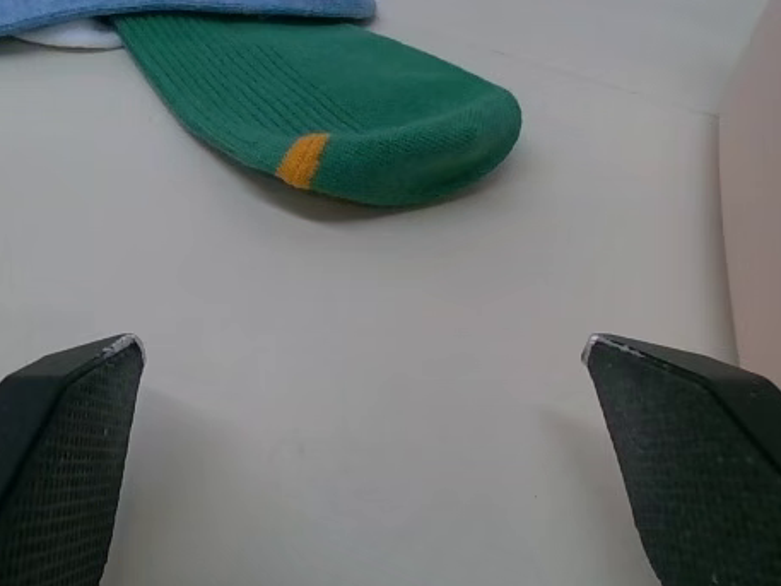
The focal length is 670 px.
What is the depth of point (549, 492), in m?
0.114
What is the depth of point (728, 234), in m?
0.162
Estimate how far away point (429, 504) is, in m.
0.110
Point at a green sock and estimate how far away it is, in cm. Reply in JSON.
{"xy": [337, 110], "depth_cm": 19.0}
